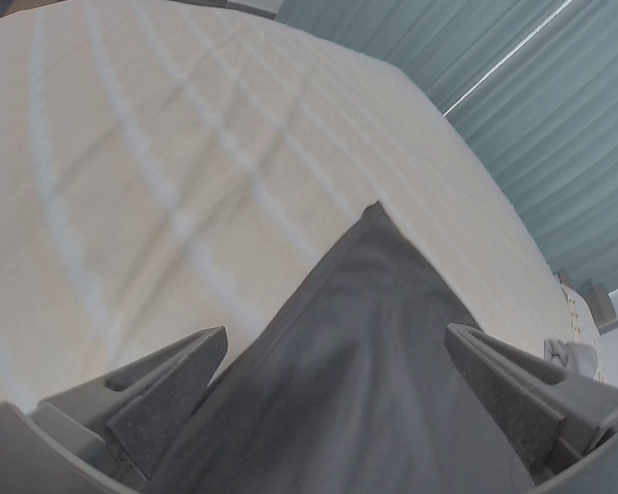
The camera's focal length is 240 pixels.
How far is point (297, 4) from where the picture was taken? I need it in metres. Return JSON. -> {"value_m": 1.336}
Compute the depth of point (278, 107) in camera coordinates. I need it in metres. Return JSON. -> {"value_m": 0.268}
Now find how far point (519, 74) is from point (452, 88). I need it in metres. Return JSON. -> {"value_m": 0.408}
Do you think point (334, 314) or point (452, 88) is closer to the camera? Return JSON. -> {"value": "point (334, 314)"}
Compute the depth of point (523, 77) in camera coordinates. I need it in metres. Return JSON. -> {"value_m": 0.754}
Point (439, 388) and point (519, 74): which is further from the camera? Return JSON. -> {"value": "point (519, 74)"}
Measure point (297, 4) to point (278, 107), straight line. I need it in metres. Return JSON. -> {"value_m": 2.065}
